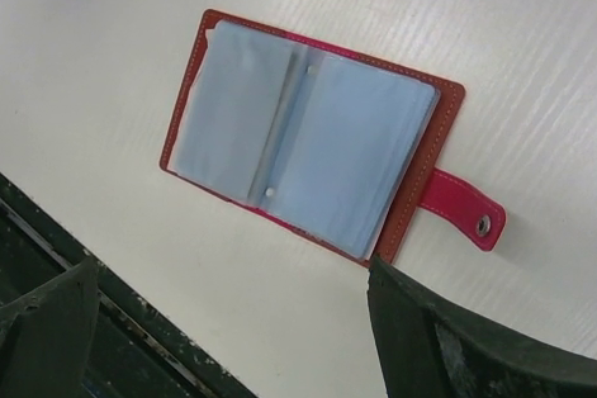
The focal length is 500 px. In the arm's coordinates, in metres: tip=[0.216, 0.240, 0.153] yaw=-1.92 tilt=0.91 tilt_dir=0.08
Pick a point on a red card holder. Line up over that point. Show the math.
Red card holder: pixel (430, 188)
Going straight down, the gripper lands at: (355, 229)
Gap right in the picture ~ 0.037 m
Gap up in the picture ~ 0.022 m
Picture right, in the arm's axes = (cos(yaw), sin(yaw)) = (cos(-1.92), sin(-1.92)) = (-0.342, -0.940)
Picture up, in the arm's axes = (-sin(yaw), cos(yaw)) = (0.940, -0.342)
Move = gap right * picture right + gap up * picture up = 0.037 * (-0.342, -0.940) + 0.022 * (0.940, -0.342) = (0.008, -0.042) m
Goal = tip + move = (0.216, 0.240) + (0.008, -0.042) = (0.224, 0.198) m
Distance to move = sqrt(0.008**2 + (-0.042)**2) = 0.043 m
Lined up already (within 0.02 m)? 0.043 >= 0.02, so no
